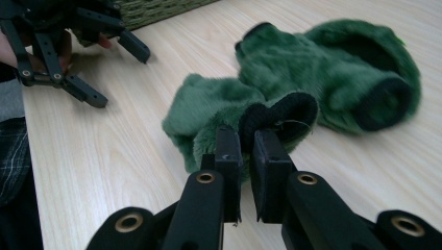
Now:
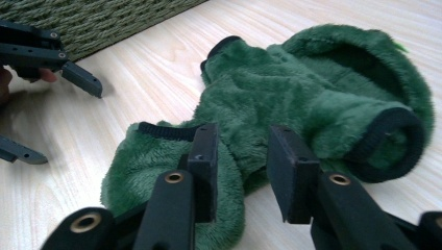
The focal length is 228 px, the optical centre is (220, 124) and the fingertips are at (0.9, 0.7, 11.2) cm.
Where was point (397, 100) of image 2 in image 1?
[395, 73]
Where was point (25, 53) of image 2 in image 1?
[96, 18]
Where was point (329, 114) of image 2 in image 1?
[346, 76]
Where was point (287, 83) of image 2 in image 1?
[312, 56]
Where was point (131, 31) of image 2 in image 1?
[172, 13]
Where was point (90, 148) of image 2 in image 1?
[140, 100]
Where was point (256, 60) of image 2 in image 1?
[286, 42]
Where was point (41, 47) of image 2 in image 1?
[106, 15]
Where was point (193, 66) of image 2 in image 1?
[225, 45]
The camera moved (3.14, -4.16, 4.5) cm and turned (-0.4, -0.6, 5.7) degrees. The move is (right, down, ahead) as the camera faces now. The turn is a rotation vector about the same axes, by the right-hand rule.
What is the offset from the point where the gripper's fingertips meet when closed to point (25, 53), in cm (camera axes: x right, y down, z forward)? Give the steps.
Same point in image 1: (96, 18)
Lens distortion: small
Without the rotation = (96, 18) rotated by (0.4, 0.6, -5.7) degrees = (89, 29)
Parallax in x = 89 - 25 = 64 px
Pixels from centre = 89 - 220 = -131 px
Depth = (focal length * move right - pixels from centre * move ahead) / parallax = (228 * 3.14 - (-131) * 4.5) / 64 = (715.92 - (-589.5)) / 64 = 1305.42 / 64 = 20.4 cm
Right of the camera ≈ -17.7 cm
Down from the camera ≈ -6.5 cm
From the fingertips = (right, down, depth) - fingertips = (-17.7, -6.5, 20.4) - (0.9, 0.7, 11.2) = (-18.6, -7.2, 9.2) cm
Between the fingers? no
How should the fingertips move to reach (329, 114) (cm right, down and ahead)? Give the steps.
Same point in image 1: (346, 76)
Lens distortion: small
Without the rotation = (346, 76) rotated by (0.4, 0.6, -5.7) degrees = (344, 62)
Parallax in y = 62 - 114 = -52 px
Pixels from centre = 62 - 124 = -62 px
Depth = (focal length * move down - pixels from centre * move ahead) / parallax = (228 * (-4.16) - (-62) * 4.5) / (-52) = (-948.48 - (-279)) / (-52) = -669.48 / (-52) = 12.9 cm
Right of the camera = (x - centre x) * depth / focal length = (329 - 220) * 12.9 / 228 = 6.2 cm
Down from the camera = (y - centre y) * depth / focal length = (114 - 124) * 12.9 / 228 = -0.6 cm
From the fingertips = (right, down, depth) - fingertips = (6.2, -0.6, 12.9) - (0.9, 0.7, 11.2) = (5.3, -1.3, 1.7) cm
Between the fingers? no
